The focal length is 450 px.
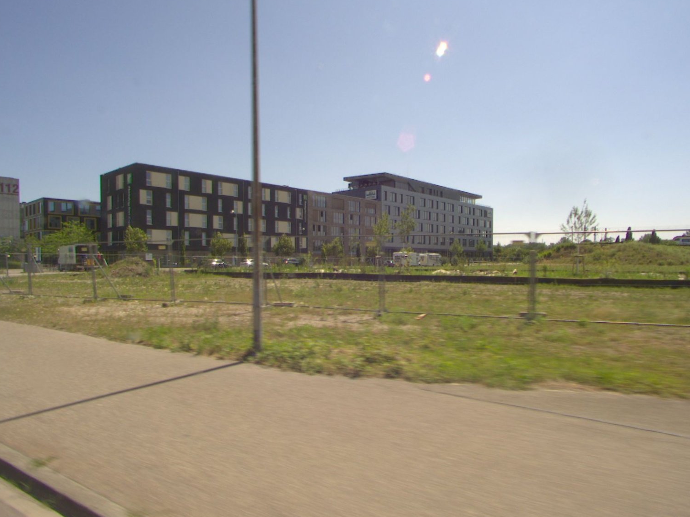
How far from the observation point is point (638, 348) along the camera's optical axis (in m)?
7.04

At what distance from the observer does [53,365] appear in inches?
249

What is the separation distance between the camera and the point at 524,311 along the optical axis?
12051 millimetres

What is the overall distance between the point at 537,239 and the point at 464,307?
4.41 metres

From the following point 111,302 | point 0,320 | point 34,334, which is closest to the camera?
point 34,334

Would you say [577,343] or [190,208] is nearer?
[577,343]

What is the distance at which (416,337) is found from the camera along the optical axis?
7710 millimetres

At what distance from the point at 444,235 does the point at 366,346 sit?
4738 millimetres

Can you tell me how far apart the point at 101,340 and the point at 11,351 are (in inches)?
51.6

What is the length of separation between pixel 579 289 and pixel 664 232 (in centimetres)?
1604

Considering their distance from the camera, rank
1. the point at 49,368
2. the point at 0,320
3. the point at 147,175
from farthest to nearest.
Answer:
the point at 147,175, the point at 0,320, the point at 49,368

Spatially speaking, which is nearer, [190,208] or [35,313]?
[35,313]

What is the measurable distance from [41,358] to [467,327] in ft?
24.2

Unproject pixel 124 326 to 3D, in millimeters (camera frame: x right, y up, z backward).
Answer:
(-4549, -1368, -9425)

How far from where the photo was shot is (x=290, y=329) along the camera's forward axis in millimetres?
8803

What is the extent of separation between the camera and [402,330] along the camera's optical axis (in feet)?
28.7

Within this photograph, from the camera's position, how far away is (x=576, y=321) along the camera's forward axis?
10.1 meters

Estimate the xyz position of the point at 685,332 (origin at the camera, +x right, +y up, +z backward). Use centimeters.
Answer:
(666, -139, -852)

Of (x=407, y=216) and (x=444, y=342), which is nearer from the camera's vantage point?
(x=444, y=342)

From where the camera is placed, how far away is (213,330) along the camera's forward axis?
827 cm

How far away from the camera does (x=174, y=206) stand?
76881 mm

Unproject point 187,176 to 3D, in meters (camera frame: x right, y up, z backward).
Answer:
(-27.04, 13.52, -78.55)

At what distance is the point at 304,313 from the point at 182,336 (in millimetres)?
4116
